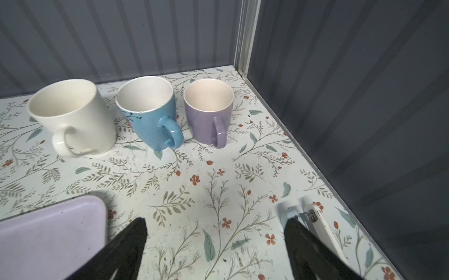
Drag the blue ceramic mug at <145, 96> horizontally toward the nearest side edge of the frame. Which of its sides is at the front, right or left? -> Left.
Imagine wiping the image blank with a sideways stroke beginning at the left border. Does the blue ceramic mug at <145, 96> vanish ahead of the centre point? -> Yes.
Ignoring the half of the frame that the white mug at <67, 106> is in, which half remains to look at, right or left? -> Right.
